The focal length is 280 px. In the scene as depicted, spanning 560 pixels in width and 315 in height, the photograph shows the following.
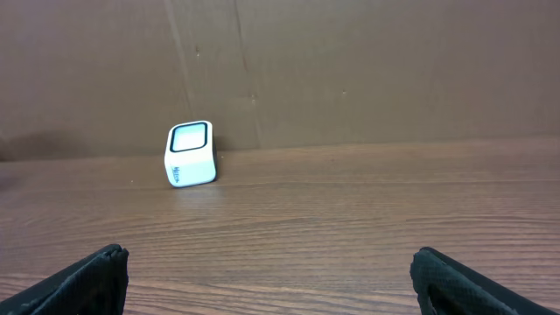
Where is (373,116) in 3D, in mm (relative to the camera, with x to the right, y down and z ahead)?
(197, -81, 585)

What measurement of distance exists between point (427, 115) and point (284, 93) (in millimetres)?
291

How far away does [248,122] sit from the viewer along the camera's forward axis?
0.64 metres

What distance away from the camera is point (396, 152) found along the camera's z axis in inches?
21.90

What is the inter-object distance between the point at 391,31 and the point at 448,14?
0.09 m

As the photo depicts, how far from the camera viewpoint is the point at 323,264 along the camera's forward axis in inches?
12.85

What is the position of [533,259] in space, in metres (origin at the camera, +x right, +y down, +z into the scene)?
(0.270, 0.109, 0.297)

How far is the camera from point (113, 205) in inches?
20.11

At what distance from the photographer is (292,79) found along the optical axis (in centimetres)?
58.0

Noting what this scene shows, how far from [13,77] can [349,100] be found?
83.0cm

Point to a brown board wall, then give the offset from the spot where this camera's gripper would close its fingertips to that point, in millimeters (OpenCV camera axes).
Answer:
[351,71], offset (145, -201, 459)

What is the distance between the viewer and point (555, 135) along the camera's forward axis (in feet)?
1.75

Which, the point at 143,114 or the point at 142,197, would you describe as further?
the point at 143,114

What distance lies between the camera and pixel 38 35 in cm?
64.5

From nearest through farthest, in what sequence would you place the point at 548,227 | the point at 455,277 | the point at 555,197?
the point at 455,277 → the point at 548,227 → the point at 555,197

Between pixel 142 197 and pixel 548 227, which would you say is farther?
pixel 142 197

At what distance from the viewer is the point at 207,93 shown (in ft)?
2.05

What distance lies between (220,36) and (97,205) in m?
0.40
